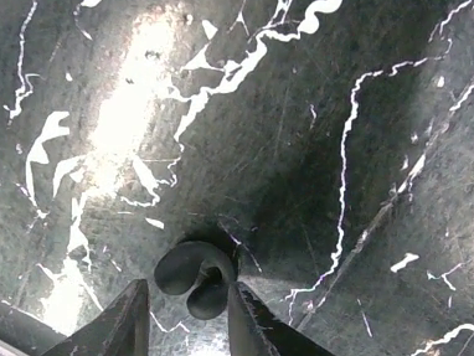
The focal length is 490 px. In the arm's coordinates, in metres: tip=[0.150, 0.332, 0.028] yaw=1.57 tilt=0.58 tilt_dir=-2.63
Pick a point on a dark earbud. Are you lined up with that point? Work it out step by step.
Dark earbud: at (192, 262)
Going straight down, the gripper lands at: (194, 279)
Gap right in the picture ≈ -0.001 m
Gap up in the picture ≈ 0.006 m
Picture right, in the arm's axes = (cos(yaw), sin(yaw)) = (cos(1.57), sin(1.57)) = (0.001, 1.000)
Picture up, in the arm's axes = (-sin(yaw), cos(yaw)) = (-1.000, 0.001)
Move = gap right × picture right + gap up × picture up = -0.001 × (0.001, 1.000) + 0.006 × (-1.000, 0.001) = (-0.006, -0.001) m
Target = tip + move = (0.150, 0.332) + (-0.006, -0.001) = (0.144, 0.331) m
Length of the move = √((-0.006)² + (-0.001)²) = 0.006 m
Lined up (within 0.02 m)? 0.006 < 0.02, so yes
